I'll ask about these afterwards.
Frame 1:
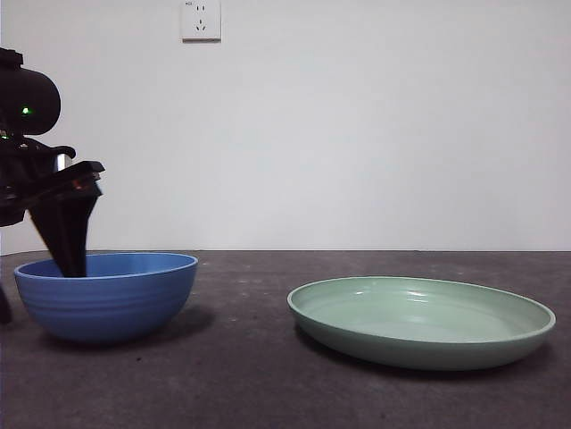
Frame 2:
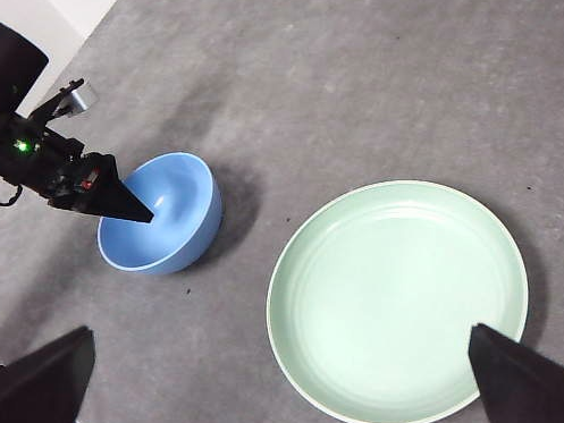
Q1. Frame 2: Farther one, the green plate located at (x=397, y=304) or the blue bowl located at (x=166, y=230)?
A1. the blue bowl

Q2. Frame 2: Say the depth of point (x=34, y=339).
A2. approximately 567 millimetres

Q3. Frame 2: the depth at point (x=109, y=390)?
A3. approximately 488 millimetres

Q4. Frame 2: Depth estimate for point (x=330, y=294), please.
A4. approximately 431 millimetres

